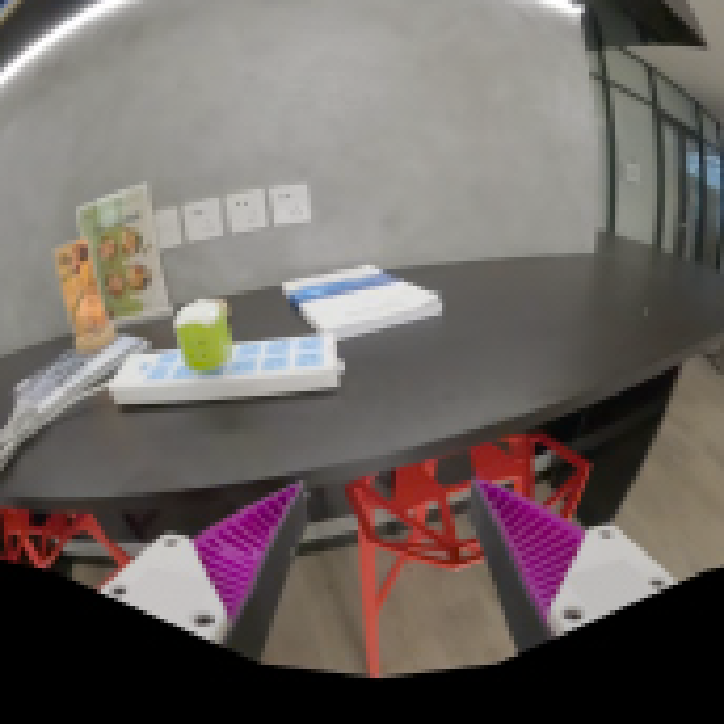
Input: Could you estimate how far the dark table seen at (498, 347) is from the camera?
Output: 0.506 metres
Input: Could you estimate how far the long white power strip seen at (246, 368) is from the camera?
Output: 0.442 metres
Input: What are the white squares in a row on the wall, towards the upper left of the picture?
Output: Wall power sockets
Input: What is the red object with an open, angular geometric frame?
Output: A stool or chair
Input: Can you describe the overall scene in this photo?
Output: A gripper with two purple-lined fingers faces a long dark table set against a plain grey wall. Various items rest on the tabletop, and red seats are tucked beneath it. On the right, the room opens towards dark-framed glass panels.
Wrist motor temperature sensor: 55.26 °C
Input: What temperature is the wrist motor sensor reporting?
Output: The wrist motor sensor is reporting 55.26 °C.
Input: Give an estimate of the distance between the spot at (423, 271) and the dark table seen at (498, 347).
Output: 0.417 metres
Input: Let me know the depth of the colourful card seen at (107, 267).
Output: 0.671 metres
